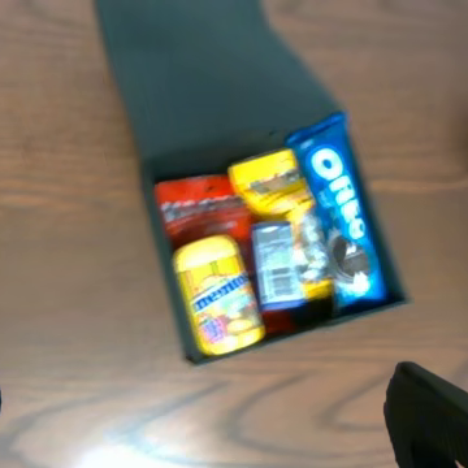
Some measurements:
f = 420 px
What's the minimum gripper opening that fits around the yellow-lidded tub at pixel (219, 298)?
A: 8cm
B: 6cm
B
